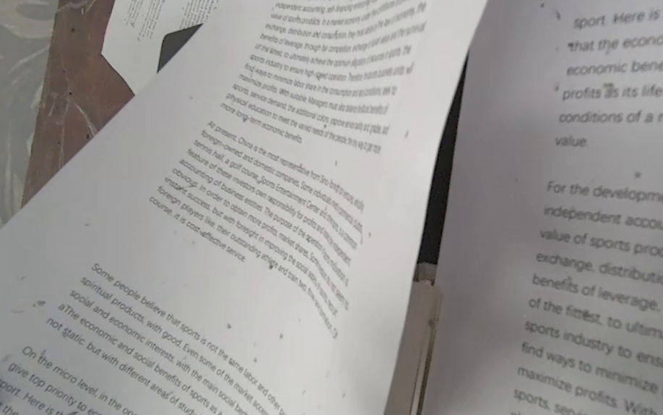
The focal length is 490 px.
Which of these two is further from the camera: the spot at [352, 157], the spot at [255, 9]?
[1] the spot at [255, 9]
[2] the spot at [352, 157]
[1] the spot at [255, 9]
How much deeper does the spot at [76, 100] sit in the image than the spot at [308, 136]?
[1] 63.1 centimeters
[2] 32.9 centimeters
[2] 32.9 centimeters
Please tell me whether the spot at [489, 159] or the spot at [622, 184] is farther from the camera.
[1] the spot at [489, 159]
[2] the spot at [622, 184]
[1] the spot at [489, 159]
